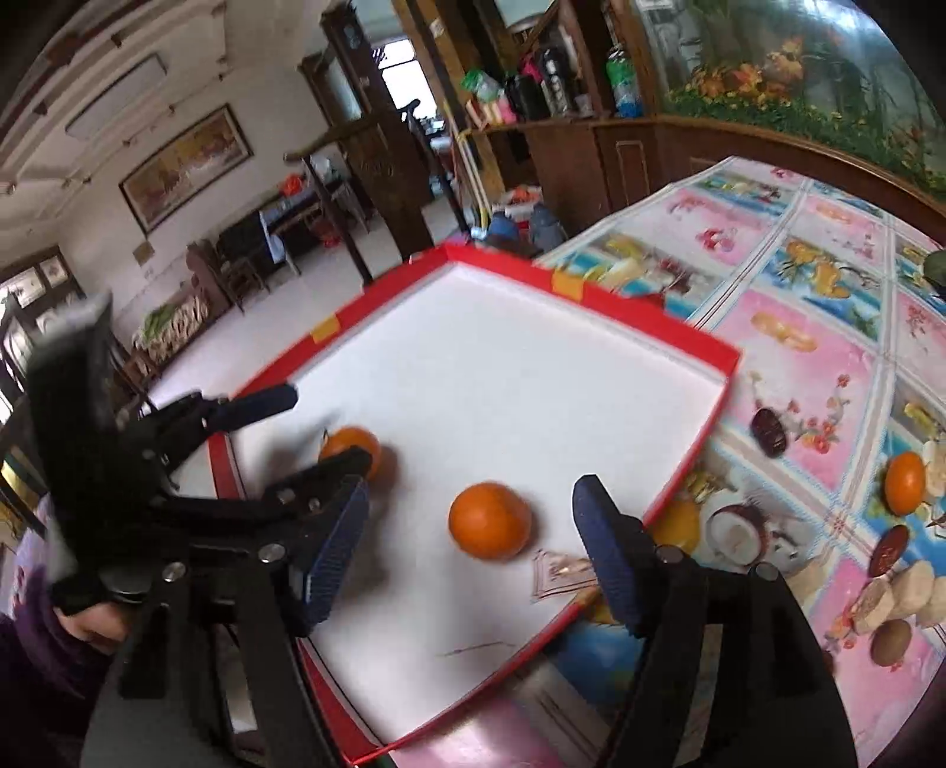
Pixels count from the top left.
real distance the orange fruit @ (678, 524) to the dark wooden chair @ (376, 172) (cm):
113.2
